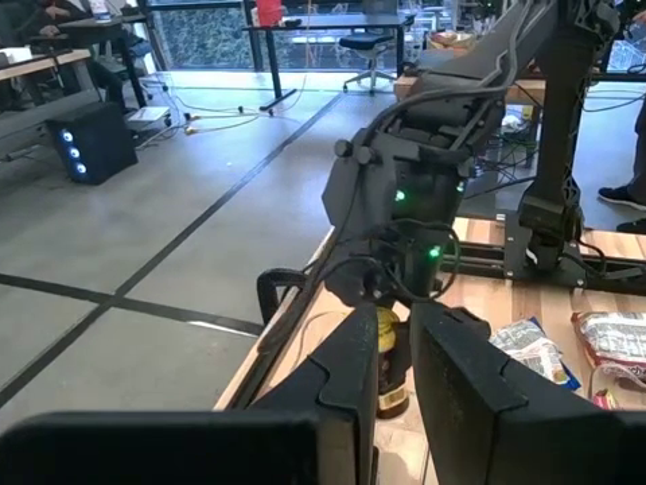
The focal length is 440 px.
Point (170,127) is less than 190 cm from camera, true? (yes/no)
No.
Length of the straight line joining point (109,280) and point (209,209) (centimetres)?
It comes to 78.9 cm.
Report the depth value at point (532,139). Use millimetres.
Point (532,139) sits about 2787 mm away.
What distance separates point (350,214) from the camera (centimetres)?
Approximately 32.4 cm.
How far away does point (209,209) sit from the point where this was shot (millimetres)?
Roughly 2909 mm.
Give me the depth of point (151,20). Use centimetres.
Roughly 503.9 cm.
